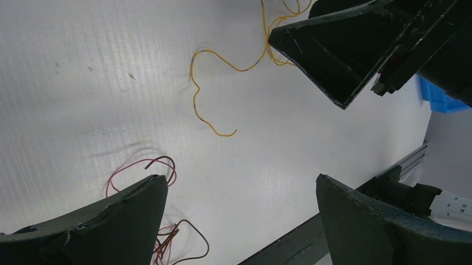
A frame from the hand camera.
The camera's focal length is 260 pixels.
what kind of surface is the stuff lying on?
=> a white tabletop
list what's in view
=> A yellow strand, some dark red strands, black gripper fingers, another black angular device and a bit of something blue at the right edge.
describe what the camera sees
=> Thin yellow and dark red wire-like strands lie loose on a pale surface, with the gripper's black fingers at the bottom and another black, angular device reaching in from the top right.
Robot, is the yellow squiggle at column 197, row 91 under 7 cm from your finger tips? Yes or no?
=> No.
